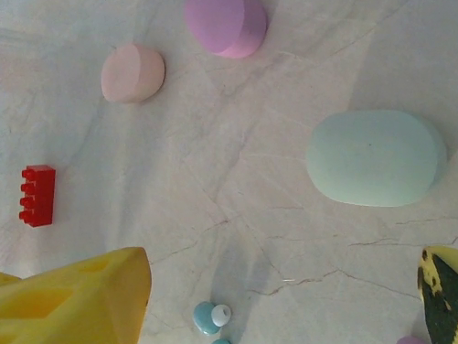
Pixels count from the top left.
the mint case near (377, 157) distance from fingertips - 2.8 inches
